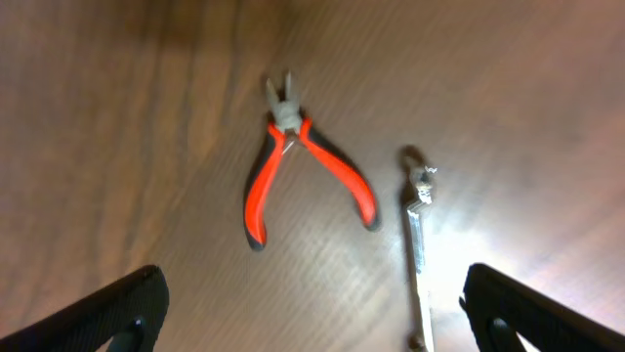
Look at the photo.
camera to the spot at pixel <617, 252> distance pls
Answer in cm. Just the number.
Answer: 21
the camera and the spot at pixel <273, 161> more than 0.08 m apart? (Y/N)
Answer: Y
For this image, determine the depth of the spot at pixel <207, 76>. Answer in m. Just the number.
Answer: 0.18
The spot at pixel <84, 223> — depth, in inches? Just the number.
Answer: 8
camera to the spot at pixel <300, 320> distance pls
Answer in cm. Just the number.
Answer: 23
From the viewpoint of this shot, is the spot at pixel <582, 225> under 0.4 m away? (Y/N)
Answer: Y
